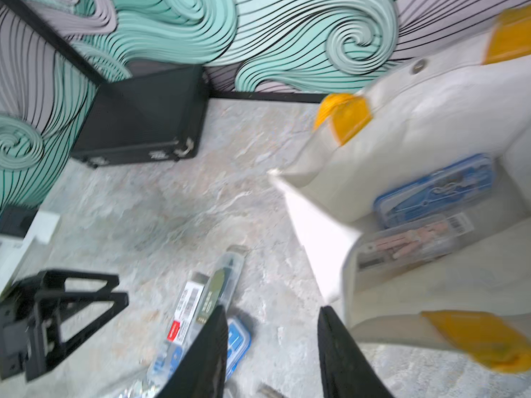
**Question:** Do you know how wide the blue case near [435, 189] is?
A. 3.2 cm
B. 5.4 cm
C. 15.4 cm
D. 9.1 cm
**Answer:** B

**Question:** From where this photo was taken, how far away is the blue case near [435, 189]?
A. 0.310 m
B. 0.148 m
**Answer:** A

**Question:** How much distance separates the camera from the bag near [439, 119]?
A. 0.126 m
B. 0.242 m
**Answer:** B

